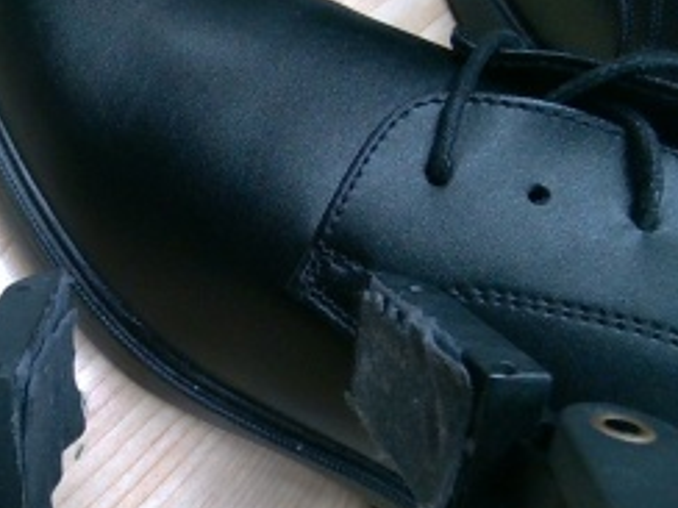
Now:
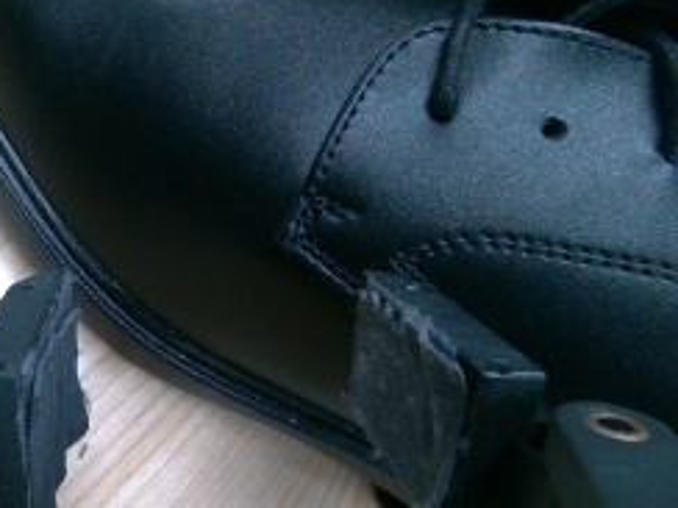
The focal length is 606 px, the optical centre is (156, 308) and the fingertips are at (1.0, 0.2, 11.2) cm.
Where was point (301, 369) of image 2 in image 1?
[307, 402]
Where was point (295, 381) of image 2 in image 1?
[302, 412]
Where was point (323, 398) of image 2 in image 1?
[328, 427]
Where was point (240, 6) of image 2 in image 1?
[255, 71]
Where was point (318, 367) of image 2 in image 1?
[324, 401]
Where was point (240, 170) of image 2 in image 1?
[254, 221]
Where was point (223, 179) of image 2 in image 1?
[238, 228]
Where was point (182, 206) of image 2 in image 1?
[199, 251]
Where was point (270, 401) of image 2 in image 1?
[278, 430]
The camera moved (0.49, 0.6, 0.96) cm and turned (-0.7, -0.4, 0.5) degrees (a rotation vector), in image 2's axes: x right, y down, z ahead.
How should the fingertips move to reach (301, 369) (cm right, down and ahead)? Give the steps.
Same point in image 1: (307, 402)
Lens distortion: small
With the camera's turn undone = (307, 402) rotated by (0.7, 0.4, -0.5) degrees = (312, 393)
Parallax in y = 393 - 369 = 24 px
Pixels from centre = 393 - 308 = 85 px
Depth = (focal length × move down - pixels from centre × move ahead) / parallax = (606 × 0.6 - 85 × 0.96) / 24 = (363.6 - 81.6) / 24 = 282 / 24 = 11.8 cm
Right of the camera = (x - centre x) × depth / focal length = (301 - 156) × 11.8 / 606 = 2.8 cm
Down from the camera = (y - centre y) × depth / focal length = (369 - 308) × 11.8 / 606 = 1.2 cm
Offset = (right, down, depth) - fingertips = (2.8, 1.2, 11.8) - (1.0, 0.2, 11.2) = (1.8, 1.0, 0.6) cm
Would the fingertips close on that exact spot? maybe
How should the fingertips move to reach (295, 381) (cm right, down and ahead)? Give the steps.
Same point in image 1: (302, 412)
Lens distortion: small
With the camera's turn undone = (302, 412) rotated by (0.7, 0.4, -0.5) degrees = (307, 403)
Parallax in y = 403 - 381 = 22 px
Pixels from centre = 403 - 308 = 95 px
Depth = (focal length × move down - pixels from centre × move ahead) / parallax = (606 × 0.6 - 95 × 0.96) / 22 = (363.6 - 91.2) / 22 = 272.4 / 22 = 12.4 cm
Right of the camera = (x - centre x) × depth / focal length = (295 - 156) × 12.4 / 606 = 2.8 cm
Down from the camera = (y - centre y) × depth / focal length = (381 - 308) × 12.4 / 606 = 1.5 cm
Offset = (right, down, depth) - fingertips = (2.8, 1.5, 12.4) - (1.0, 0.2, 11.2) = (1.8, 1.3, 1.2) cm
Would the fingertips close on that exact spot? maybe
